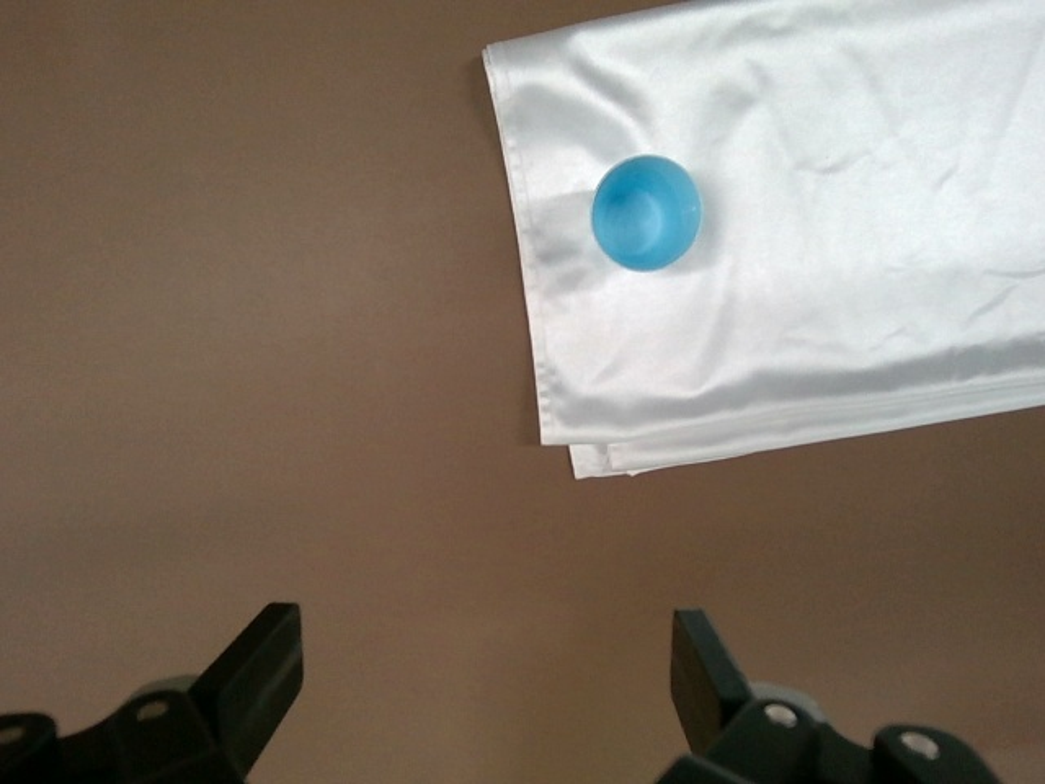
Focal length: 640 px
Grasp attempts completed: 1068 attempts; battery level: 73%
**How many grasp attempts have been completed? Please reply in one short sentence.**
A total of 1068 grasp attempts have been completed.

**How wide must the gripper open to fit around the cup at (647, 214) in inches?**
2.9

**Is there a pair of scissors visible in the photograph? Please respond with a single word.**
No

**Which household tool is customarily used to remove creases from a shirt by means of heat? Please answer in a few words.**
A clothes iron

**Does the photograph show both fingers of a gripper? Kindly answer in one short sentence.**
Yes, both gripper fingers are visible.

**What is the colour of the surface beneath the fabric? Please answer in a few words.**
Plain brown

**What depth does the camera see the cup at (647, 214) at in inches?**
16.4

